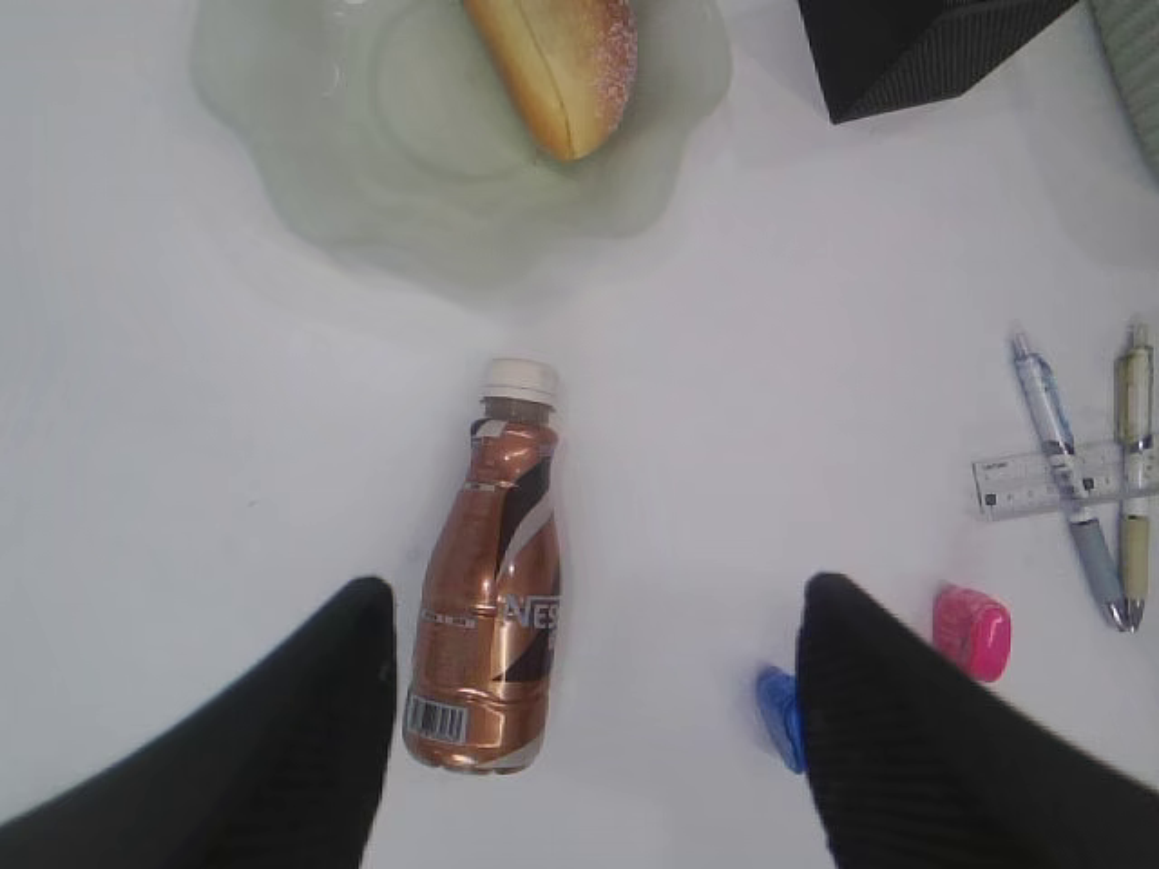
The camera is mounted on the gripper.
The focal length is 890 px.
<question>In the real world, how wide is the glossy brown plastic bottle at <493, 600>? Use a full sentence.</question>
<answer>To fit around the glossy brown plastic bottle at <493, 600>, the fingers should spread 5.3 cm.</answer>
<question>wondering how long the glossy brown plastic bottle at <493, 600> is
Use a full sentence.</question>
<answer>The actual length of the glossy brown plastic bottle at <493, 600> is close to 16.2 cm.</answer>
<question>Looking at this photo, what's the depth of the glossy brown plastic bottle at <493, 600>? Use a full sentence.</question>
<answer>The distance from the camera to the glossy brown plastic bottle at <493, 600> comes out to 34.8 cm.</answer>
